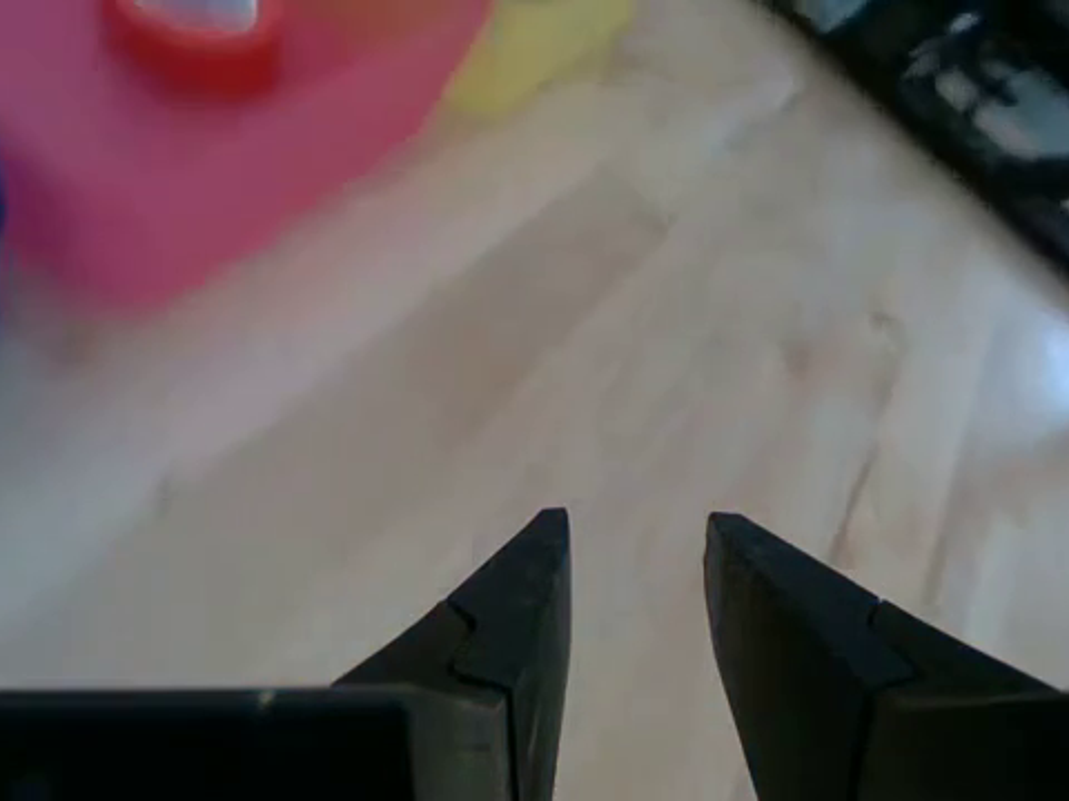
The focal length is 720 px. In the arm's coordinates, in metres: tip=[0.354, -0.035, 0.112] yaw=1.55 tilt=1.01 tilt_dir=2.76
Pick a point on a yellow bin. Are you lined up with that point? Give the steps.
Yellow bin: at (544, 34)
Where the gripper would land if lowered vertically: (392, 683)
Error right in the image ~ 0.022 m
Error up in the image ~ 0.281 m
Image right, in the arm's axes = (cos(yaw), sin(yaw)) = (cos(1.55), sin(1.55)) = (0.021, 1.000)
Image up, in the arm's axes = (-sin(yaw), cos(yaw)) = (-1.000, 0.021)
Move = error right * image right + error up * image up = 0.022 * (0.021, 1.000) + 0.281 * (-1.000, 0.021) = (-0.281, 0.028) m
Target = tip + move = (0.354, -0.035) + (-0.281, 0.028) = (0.073, -0.007) m
Distance to move = sqrt((-0.281)**2 + 0.028**2) = 0.282 m
Lined up (within 0.02 m)? 0.282 >= 0.02, so no
